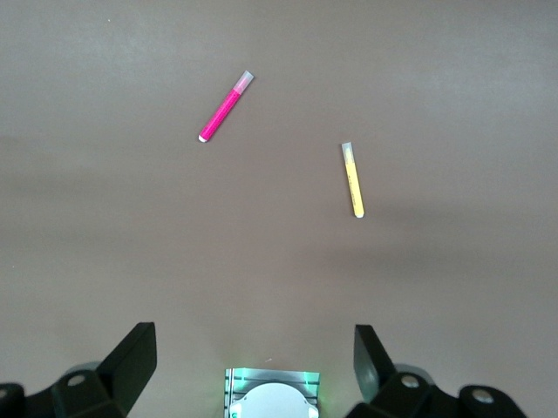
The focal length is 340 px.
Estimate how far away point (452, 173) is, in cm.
58.3
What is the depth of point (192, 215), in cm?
60.0
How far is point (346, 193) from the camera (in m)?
0.591
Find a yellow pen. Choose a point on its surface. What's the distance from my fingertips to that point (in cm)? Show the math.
Where the fingertips would meet: pixel (259, 333), depth ~ 16.4 cm
Yellow pen: pixel (352, 181), depth ~ 57.6 cm
Forward = object depth - fingertip depth = 57.6 - 16.4 = 41.2 cm
Right of the fingertips ~ 13.3 cm
Down from the fingertips ~ -10.9 cm
Straight-line distance = sqrt(forward**2 + right**2 + down**2) = sqrt(41.2**2 + 13.3**2 + (-10.9)**2) = 44.6 cm
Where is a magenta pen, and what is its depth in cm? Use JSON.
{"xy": [225, 106], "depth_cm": 53.9}
